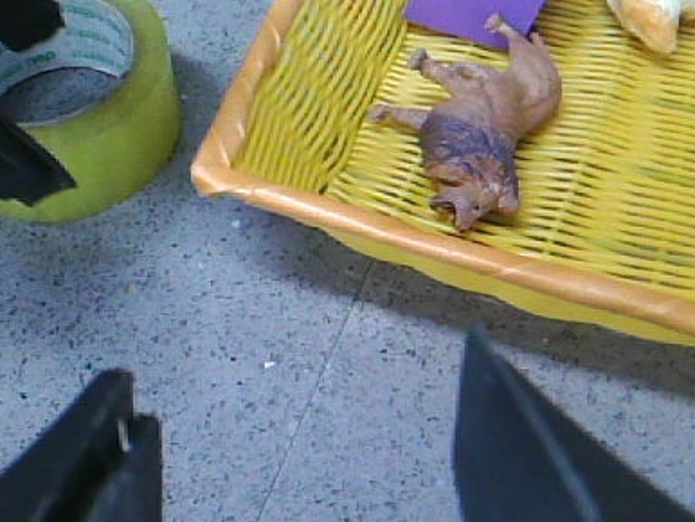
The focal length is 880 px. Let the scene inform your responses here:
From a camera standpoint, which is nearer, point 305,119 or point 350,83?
point 305,119

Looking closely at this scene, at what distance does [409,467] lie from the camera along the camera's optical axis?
0.333 meters

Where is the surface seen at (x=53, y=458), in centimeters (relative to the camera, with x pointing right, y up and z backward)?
(-2.9, -1.9, -8.8)

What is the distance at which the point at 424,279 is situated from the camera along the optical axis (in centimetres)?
37.4

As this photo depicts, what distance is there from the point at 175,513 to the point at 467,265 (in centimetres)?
13.5

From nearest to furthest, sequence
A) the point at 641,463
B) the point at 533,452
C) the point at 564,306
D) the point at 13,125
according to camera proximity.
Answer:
1. the point at 533,452
2. the point at 13,125
3. the point at 564,306
4. the point at 641,463

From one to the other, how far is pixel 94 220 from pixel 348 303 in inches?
4.63

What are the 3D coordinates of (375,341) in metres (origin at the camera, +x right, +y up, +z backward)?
(0.011, -0.032, -0.358)

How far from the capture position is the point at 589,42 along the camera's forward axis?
0.440 m

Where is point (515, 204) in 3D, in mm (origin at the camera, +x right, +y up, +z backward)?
(67, 23, -358)

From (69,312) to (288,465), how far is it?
0.359 feet

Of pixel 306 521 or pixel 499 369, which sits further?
pixel 306 521

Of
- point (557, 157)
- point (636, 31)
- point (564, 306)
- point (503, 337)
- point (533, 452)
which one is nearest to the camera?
point (533, 452)

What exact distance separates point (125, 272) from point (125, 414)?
0.279 metres

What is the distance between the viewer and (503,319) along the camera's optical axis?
36.6 cm

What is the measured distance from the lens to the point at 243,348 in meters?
0.354

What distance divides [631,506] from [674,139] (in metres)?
0.358

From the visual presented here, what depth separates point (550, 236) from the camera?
0.373 meters

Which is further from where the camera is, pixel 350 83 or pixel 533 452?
pixel 350 83

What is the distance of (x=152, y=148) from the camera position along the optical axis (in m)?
0.380

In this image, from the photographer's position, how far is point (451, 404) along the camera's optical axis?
347mm

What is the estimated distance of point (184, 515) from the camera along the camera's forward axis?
320 millimetres

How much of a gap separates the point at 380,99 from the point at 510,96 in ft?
0.210
